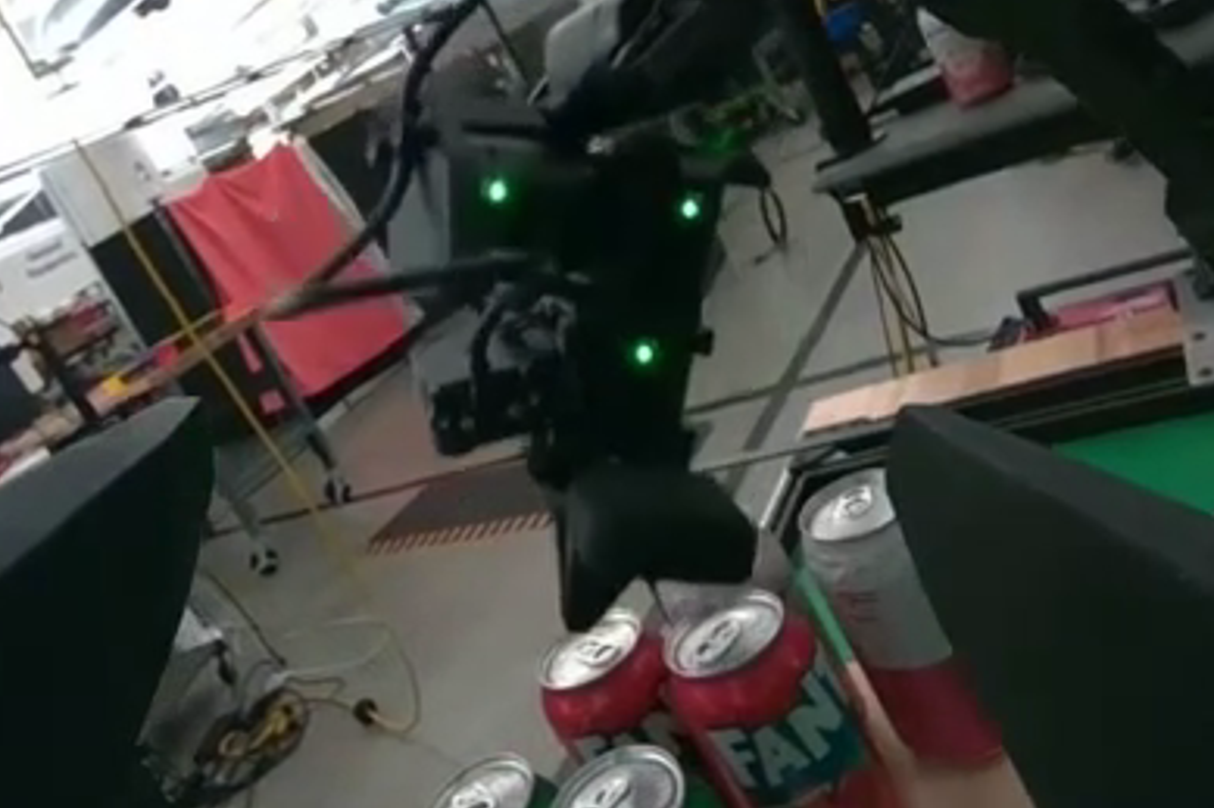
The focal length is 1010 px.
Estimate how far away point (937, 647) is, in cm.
43.0
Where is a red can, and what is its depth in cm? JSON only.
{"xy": [850, 544], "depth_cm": 43.6}
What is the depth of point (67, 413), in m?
3.50
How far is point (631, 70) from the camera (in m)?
0.37
